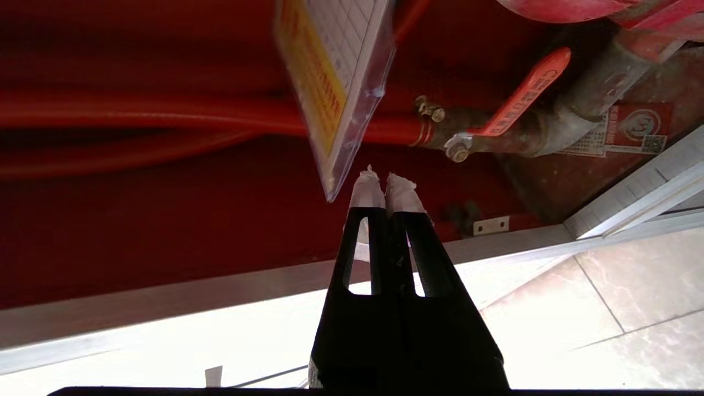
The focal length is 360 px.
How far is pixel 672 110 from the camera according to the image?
0.26 metres

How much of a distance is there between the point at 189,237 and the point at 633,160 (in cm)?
34.4

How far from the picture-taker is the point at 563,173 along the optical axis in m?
0.34

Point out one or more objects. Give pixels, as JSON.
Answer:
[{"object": "red valve lever", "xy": [522, 91]}, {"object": "card", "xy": [330, 76]}]

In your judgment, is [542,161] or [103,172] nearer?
[103,172]

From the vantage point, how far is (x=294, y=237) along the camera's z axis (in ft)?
0.92

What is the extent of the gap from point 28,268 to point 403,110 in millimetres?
258

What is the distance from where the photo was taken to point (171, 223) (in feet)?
0.84

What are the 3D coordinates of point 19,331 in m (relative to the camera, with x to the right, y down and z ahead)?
(-0.158, 0.061, 0.169)

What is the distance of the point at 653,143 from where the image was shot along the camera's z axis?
0.882 ft

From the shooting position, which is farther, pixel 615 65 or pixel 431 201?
pixel 431 201

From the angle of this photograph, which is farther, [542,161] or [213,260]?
[542,161]

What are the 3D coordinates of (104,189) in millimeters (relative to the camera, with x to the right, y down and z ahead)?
(-179, -9, 256)

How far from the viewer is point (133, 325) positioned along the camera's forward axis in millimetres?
185

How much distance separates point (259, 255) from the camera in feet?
0.86

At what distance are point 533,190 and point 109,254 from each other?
0.37m

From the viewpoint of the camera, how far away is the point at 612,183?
0.30m

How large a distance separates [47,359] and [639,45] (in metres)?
0.40
